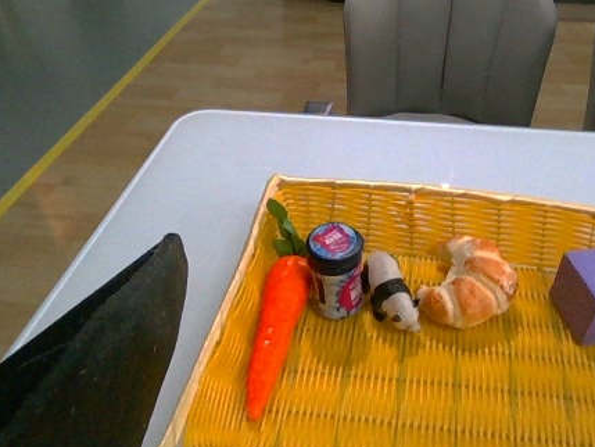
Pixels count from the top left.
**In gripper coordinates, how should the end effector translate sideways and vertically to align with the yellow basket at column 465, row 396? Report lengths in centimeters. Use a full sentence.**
It's 8.1 centimeters to the right and 32.4 centimeters down in the gripper's frame.

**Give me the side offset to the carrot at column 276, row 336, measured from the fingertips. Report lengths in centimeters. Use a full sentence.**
Relative to the jaws, the side-to-side position of the carrot at column 276, row 336 is 7.1 centimeters to the left.

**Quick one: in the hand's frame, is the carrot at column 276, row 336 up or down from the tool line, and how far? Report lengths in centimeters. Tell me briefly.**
The gripper should go 29.4 centimeters down.

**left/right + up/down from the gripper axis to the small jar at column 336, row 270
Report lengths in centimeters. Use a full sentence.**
The gripper should go 2.2 centimeters to the left and 24.9 centimeters down.

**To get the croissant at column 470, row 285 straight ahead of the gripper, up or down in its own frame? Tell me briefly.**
The gripper should go down.

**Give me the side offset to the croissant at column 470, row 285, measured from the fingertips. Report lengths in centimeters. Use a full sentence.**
Relative to the jaws, the side-to-side position of the croissant at column 470, row 285 is 9.4 centimeters to the right.

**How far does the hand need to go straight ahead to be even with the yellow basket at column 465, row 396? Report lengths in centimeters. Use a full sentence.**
In the gripper's forward direction, the gap from the tips to the yellow basket at column 465, row 396 measures 20.0 centimeters.

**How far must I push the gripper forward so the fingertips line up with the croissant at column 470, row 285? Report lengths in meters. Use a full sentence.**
The along-axis distance from the fingertips to the croissant at column 470, row 285 works out to 0.275 meters.

